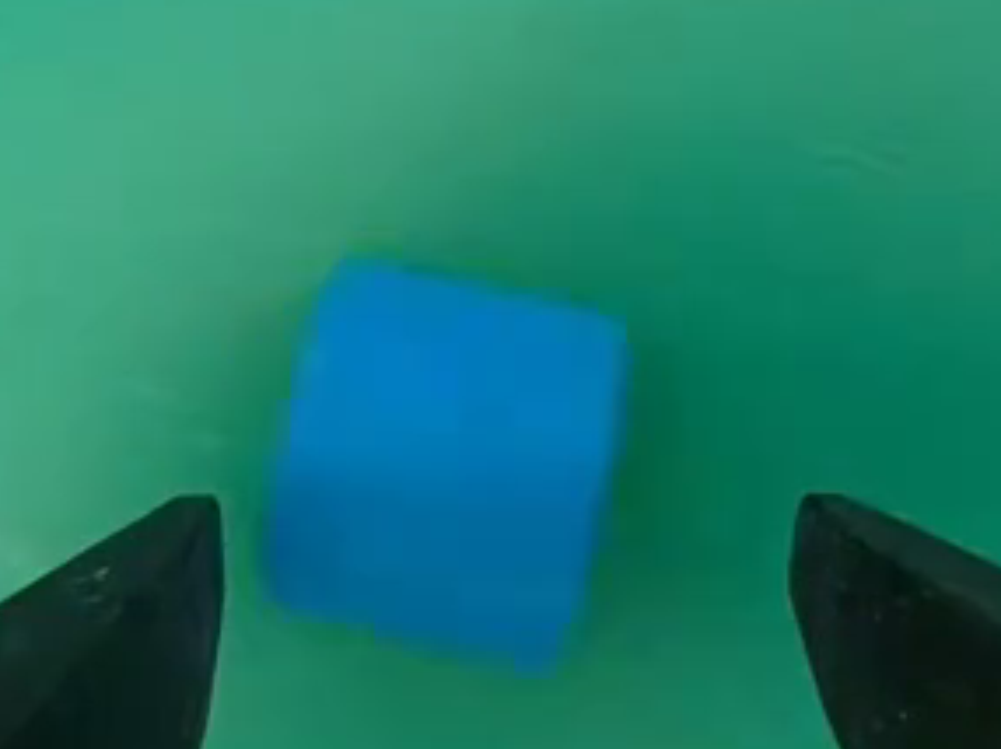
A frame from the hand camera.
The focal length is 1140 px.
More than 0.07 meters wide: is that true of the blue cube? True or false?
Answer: False
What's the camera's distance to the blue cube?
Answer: About 0.107 meters
